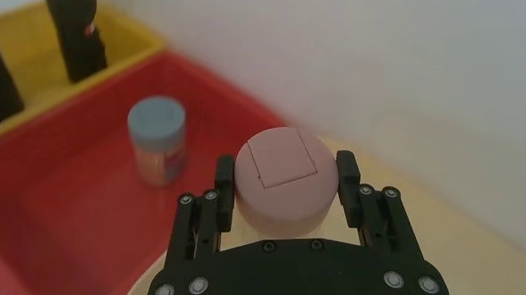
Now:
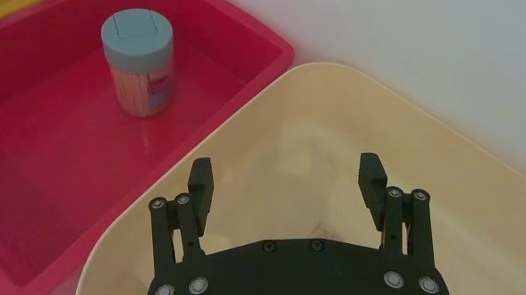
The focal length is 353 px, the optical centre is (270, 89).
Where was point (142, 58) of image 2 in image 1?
[161, 139]
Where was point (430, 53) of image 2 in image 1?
[399, 127]
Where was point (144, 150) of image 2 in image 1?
[160, 218]
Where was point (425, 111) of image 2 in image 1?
[401, 176]
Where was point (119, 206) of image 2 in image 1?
[142, 267]
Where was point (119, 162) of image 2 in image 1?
[138, 229]
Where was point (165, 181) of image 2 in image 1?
hidden
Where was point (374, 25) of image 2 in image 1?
[352, 105]
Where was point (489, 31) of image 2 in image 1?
[441, 110]
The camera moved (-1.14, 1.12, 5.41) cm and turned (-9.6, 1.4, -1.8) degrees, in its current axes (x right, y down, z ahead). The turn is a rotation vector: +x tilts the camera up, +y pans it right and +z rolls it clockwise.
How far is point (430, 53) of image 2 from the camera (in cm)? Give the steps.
Match in image 1: (399, 127)
Lens distortion: small
With the camera's turn undone = (399, 127) rotated by (9.6, -1.4, 1.8) degrees = (388, 71)
Disparity in x = 388 - 430 = -42 px
Pixels from centre = 388 - 270 = 118 px
Depth = (focal length * move right - pixels from centre * move ahead) / disparity = (353 * (-1.14) - 118 * 5.41) / (-42) = (-402.42 - 638.38) / (-42) = -1040.8 / (-42) = 24.8 cm
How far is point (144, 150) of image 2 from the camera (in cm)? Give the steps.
Match in image 1: (160, 218)
Lens distortion: small
With the camera's turn undone = (160, 218) rotated by (9.6, -1.4, 1.8) degrees = (153, 152)
Disparity in x = 153 - 144 = 9 px, too small to triangulate
Estimated depth ~ 27.8 cm
